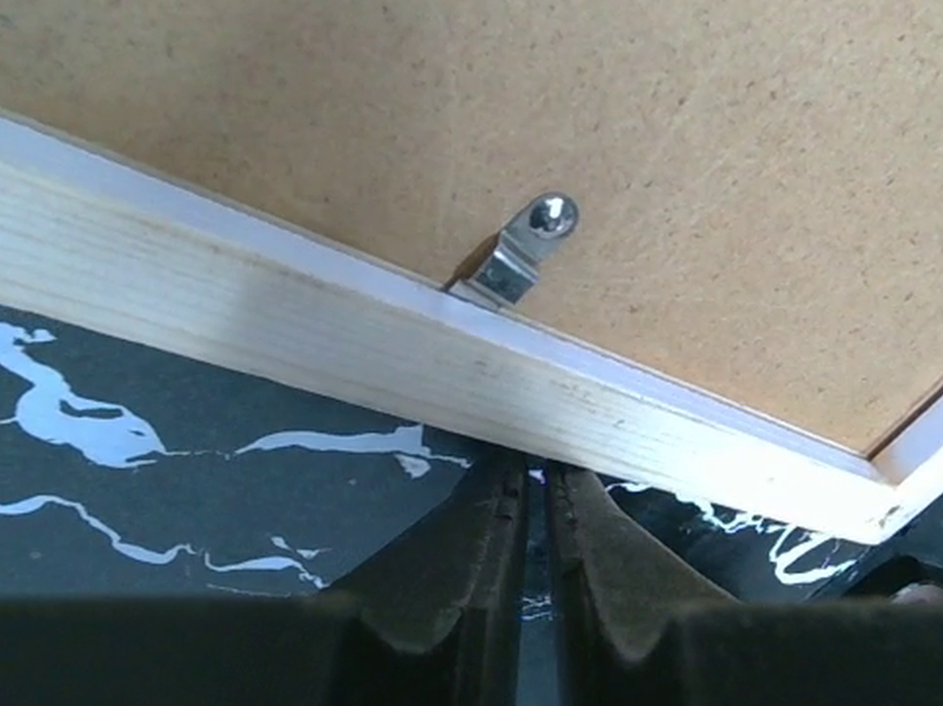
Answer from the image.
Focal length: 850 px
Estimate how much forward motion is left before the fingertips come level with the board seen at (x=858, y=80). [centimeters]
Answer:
2.1 centimeters
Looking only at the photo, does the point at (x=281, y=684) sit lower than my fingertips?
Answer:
yes
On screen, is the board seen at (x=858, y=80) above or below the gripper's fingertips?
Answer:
above
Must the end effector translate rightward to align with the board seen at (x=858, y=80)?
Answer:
yes
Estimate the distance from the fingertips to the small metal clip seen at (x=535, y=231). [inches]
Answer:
1.9 inches
